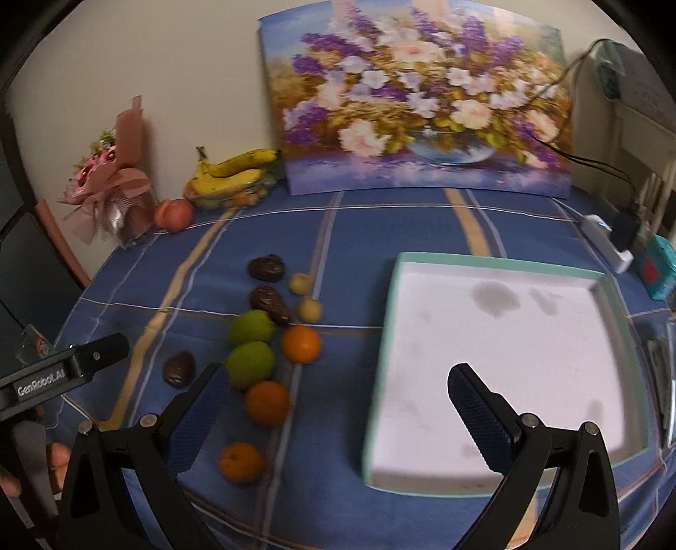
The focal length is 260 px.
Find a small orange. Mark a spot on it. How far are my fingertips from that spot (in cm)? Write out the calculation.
Where the fingertips would meet: at (338, 361), depth ≈ 12.9 cm
Small orange: at (301, 344), depth ≈ 22.4 cm
Ahead = object depth − fingertip depth = 22.4 − 12.9 = 9.5 cm
Right of the fingertips ≈ -3.2 cm
Down from the fingertips ≈ 1.1 cm
Straight-line distance = √(ahead² + right² + down²) = √(9.5² + (-3.2)² + 1.1²) = 10.1 cm
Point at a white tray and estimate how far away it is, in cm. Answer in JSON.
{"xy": [543, 333], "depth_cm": 20.3}
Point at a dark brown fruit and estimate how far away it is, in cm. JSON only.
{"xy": [264, 296], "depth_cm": 27.0}
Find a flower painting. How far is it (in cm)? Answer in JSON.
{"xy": [385, 92], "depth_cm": 33.4}
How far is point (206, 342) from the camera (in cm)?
27.0
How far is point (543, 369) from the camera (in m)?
0.18
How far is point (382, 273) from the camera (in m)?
0.29
